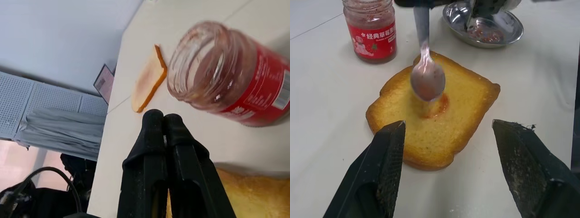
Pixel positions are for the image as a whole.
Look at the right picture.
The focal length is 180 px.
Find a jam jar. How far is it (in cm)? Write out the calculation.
Position in the image: (370, 31)
Endpoints: (349, 32), (396, 29)
Apparent size = √((396 - 349)² + (32 - 29)²) = 47 px
Physical size ≈ 5.3 cm
Distance = focal length × physical size / apparent size = 180 × 5.3 / 47 = 20.3 cm
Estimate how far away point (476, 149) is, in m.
0.181
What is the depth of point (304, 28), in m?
0.269
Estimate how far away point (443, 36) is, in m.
0.295
